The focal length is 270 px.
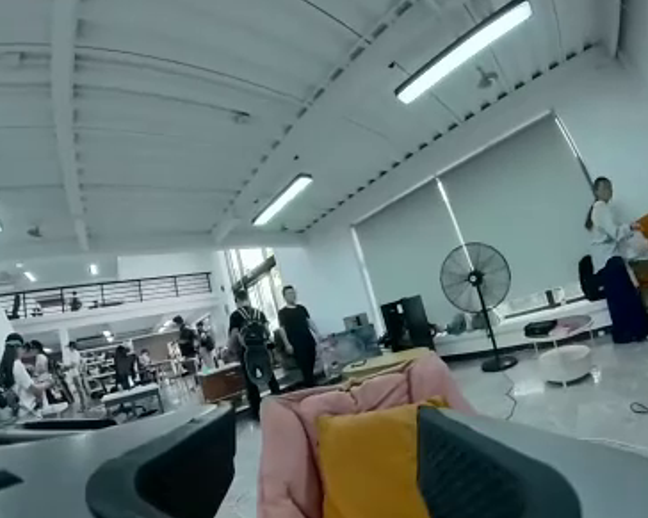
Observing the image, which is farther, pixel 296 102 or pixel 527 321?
pixel 527 321

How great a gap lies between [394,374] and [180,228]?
3.912 meters

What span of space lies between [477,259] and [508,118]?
181.7 cm

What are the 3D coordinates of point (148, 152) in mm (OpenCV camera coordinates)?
(-1633, -1025, 2167)

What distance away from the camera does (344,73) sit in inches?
78.29

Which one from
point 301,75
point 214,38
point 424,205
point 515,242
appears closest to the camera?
point 214,38

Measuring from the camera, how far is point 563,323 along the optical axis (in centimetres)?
169.5

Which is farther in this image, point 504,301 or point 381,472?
point 504,301

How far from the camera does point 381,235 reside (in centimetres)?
445.0

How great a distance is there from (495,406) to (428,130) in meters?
3.135

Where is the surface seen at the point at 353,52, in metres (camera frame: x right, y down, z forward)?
(0.237, -1.628, 1.834)

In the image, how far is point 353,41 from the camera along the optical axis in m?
1.731

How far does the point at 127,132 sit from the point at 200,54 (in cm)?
94.7

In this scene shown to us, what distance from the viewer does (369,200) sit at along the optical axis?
14.372ft

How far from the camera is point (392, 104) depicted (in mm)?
2537

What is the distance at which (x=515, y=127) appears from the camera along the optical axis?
2720 mm

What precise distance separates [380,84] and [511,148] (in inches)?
78.43

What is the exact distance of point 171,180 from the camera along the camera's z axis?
2690 mm

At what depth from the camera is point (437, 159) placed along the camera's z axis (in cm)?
349.9

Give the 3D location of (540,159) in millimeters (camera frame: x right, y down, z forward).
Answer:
(2618, -1240, 2676)

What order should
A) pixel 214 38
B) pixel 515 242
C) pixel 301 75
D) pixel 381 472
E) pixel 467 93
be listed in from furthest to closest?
1. pixel 515 242
2. pixel 467 93
3. pixel 301 75
4. pixel 214 38
5. pixel 381 472

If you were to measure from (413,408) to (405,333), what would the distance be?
2.646m

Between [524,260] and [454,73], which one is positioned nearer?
[454,73]
